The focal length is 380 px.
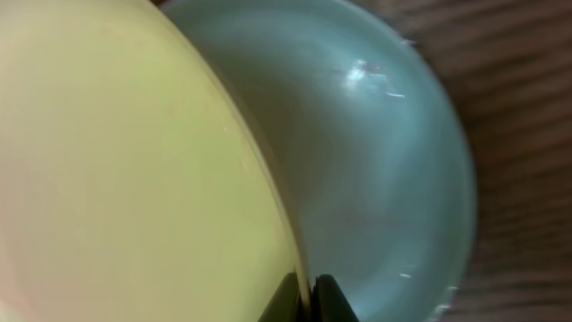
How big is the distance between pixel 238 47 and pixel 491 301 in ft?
0.538

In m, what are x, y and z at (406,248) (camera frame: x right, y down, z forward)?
(0.055, 0.040, 0.171)

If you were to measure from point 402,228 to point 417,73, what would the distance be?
0.227 feet

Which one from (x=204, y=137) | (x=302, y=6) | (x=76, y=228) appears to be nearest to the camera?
(x=204, y=137)

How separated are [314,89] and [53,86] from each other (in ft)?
0.322

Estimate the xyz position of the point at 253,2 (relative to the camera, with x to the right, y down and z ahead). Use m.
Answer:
(-0.014, -0.069, 0.164)

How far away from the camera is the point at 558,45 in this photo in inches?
5.59

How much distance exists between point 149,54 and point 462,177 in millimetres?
131

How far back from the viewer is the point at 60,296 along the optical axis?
14.0 centimetres

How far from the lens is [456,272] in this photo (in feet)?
0.547

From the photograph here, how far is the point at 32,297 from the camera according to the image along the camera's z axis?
0.144 m

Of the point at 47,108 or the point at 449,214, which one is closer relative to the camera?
the point at 47,108

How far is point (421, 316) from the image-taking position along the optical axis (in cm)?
17.3

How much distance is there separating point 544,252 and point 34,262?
20.4cm

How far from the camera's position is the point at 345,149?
172mm

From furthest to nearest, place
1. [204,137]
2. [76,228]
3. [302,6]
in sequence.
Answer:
[302,6]
[76,228]
[204,137]

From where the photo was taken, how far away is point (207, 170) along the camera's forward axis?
0.379ft

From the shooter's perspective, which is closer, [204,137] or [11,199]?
[204,137]

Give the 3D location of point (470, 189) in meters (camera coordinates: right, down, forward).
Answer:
(0.080, 0.012, 0.160)

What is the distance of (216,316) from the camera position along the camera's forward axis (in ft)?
0.398

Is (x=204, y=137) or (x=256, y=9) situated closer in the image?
(x=204, y=137)

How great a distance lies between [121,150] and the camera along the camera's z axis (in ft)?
0.412

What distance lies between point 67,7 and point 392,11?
4.70 inches
